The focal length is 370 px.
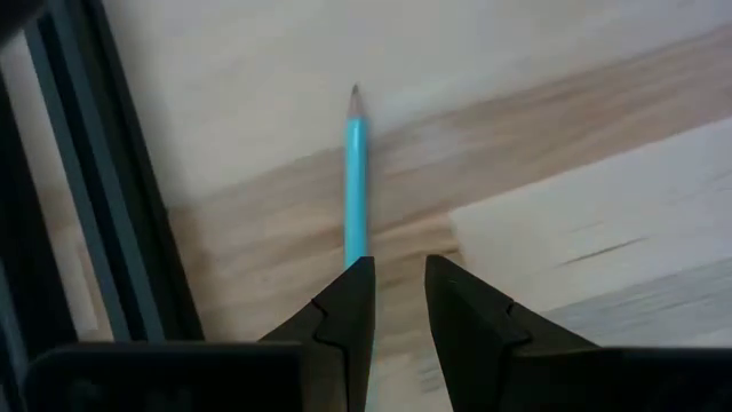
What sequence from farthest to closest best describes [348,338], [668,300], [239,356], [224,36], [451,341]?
[224,36]
[668,300]
[451,341]
[348,338]
[239,356]

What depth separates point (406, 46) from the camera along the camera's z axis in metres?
0.137

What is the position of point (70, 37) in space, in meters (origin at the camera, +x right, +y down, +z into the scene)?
(-0.114, -0.066, 0.140)

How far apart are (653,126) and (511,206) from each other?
0.179 ft

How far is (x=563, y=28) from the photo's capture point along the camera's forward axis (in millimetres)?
130

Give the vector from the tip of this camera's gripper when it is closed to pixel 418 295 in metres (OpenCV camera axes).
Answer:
(0.008, 0.012, 0.026)

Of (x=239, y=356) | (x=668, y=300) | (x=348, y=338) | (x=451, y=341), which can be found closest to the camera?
(x=239, y=356)

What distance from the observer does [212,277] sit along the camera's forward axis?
5.74 inches

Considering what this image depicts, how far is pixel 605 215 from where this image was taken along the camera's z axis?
0.127 m

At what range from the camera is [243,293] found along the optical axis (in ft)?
0.472

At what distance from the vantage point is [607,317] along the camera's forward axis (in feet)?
0.416

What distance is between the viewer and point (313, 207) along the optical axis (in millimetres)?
141

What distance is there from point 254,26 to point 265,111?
34 millimetres

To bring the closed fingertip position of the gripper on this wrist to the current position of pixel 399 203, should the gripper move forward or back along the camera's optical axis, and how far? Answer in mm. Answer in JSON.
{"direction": "forward", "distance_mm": 27}

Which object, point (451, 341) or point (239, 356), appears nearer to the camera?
point (239, 356)

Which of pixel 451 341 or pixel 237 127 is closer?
pixel 451 341

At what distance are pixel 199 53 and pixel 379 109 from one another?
0.252 feet

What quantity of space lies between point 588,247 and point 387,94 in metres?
0.090

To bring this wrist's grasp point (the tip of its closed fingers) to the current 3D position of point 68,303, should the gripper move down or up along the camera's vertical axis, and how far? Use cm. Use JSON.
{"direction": "down", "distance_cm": 1.9}

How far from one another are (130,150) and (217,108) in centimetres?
3.8

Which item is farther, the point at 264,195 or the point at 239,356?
the point at 264,195

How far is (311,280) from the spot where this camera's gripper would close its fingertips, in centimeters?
4.5

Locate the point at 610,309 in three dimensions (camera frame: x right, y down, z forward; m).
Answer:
(0.084, 0.034, 0.127)

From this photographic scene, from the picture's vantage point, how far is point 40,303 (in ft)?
0.470

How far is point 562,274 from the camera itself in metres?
0.129

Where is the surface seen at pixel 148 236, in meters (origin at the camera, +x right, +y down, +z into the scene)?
(-0.083, 0.010, 0.139)

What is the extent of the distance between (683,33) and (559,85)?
43 mm
